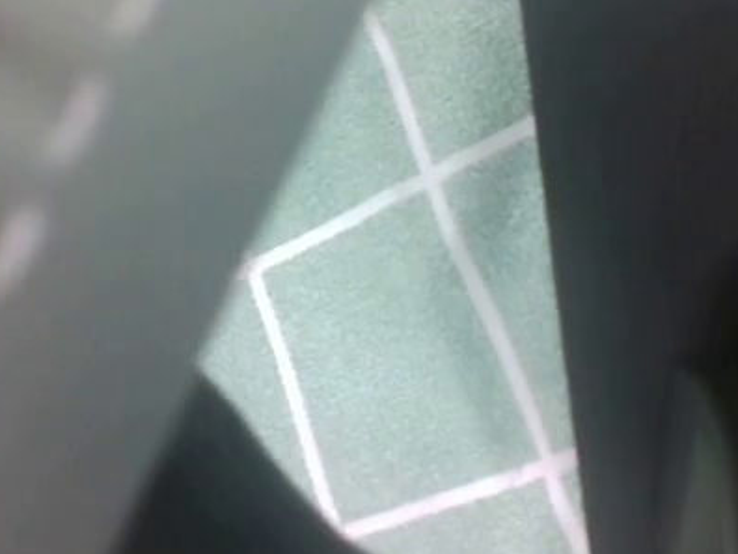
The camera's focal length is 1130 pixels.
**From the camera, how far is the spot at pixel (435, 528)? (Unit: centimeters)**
19.6 centimeters.

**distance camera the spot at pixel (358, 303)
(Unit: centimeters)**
About 20.3 centimeters from the camera.

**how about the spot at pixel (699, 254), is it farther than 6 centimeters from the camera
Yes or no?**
Yes

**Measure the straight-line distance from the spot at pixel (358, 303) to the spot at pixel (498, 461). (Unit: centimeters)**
It comes to 3.7 centimeters.

